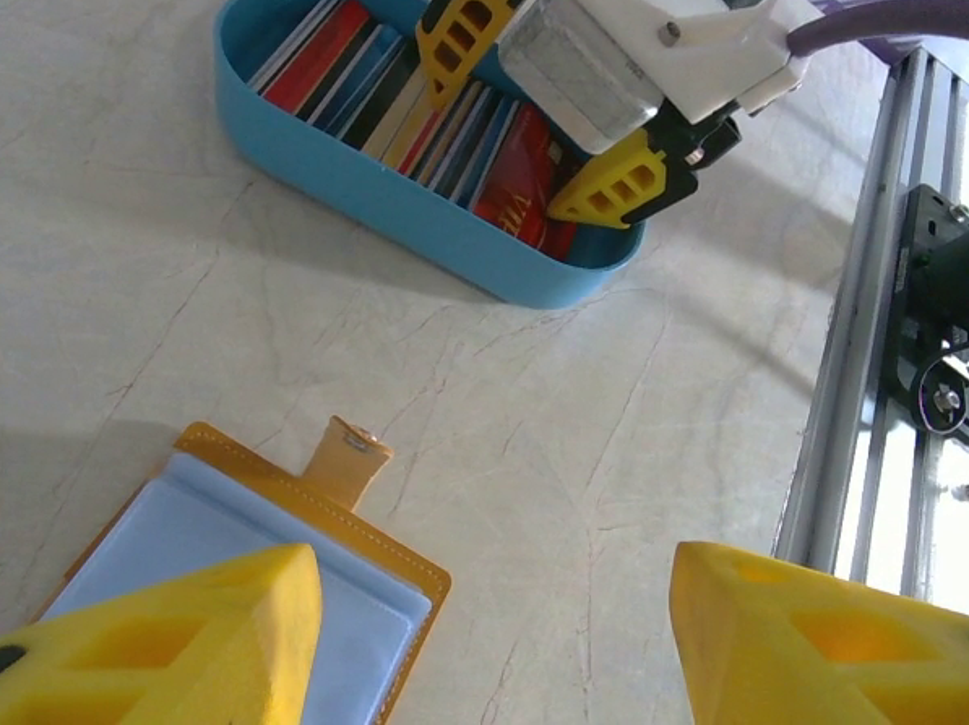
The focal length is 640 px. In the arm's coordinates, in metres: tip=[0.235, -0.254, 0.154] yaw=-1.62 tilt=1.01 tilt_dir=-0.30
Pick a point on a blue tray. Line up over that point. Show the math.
Blue tray: pixel (341, 177)
Going straight down, the gripper lands at: (341, 636)
Error right in the image ≈ -0.021 m
Error up in the image ≈ 0.158 m
Image right, in the arm's axes = (cos(yaw), sin(yaw)) = (cos(-1.62), sin(-1.62)) = (-0.049, -0.999)
Image up, in the arm's axes = (-sin(yaw), cos(yaw)) = (0.999, -0.049)
Move = error right · image right + error up · image up = -0.021 · (-0.049, -0.999) + 0.158 · (0.999, -0.049) = (0.159, 0.013) m
Target = tip + move = (0.235, -0.254) + (0.159, 0.013) = (0.394, -0.241) m
Distance to move = √(0.159² + 0.013²) = 0.160 m
Lined up before moving (within 0.02 m)? 0.160 ≥ 0.02, so no
